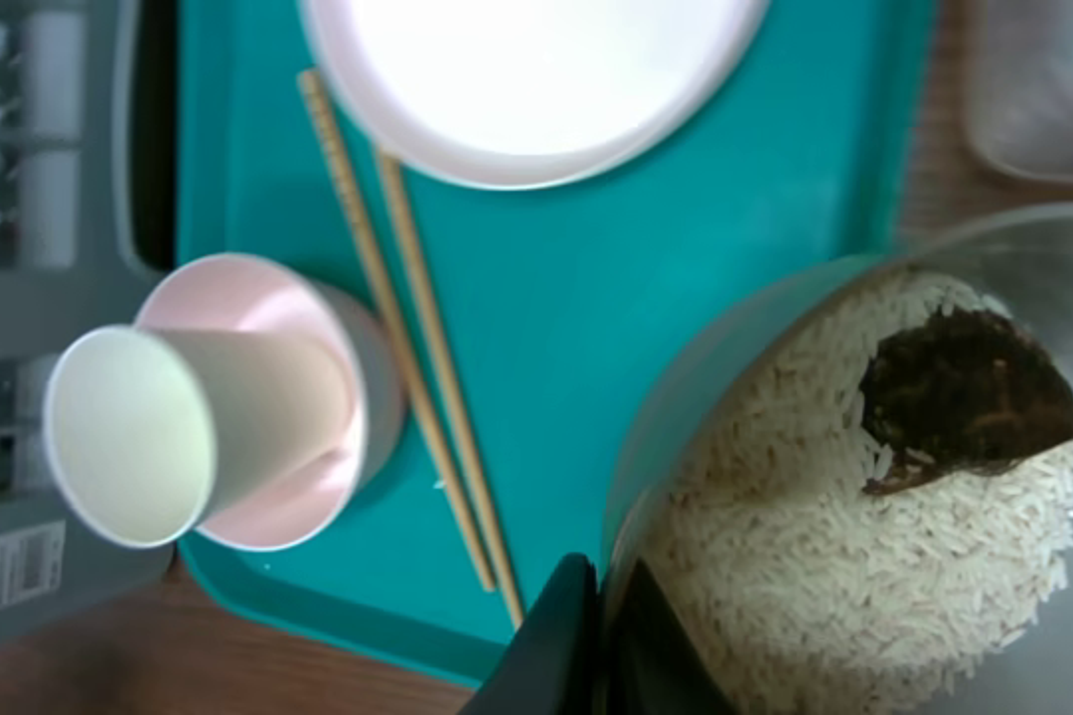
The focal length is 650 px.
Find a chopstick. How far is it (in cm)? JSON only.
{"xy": [308, 80], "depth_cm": 27.6}
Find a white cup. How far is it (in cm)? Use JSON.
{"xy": [189, 410], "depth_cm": 21.6}
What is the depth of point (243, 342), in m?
0.24
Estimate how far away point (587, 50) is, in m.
0.24
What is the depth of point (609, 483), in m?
0.27
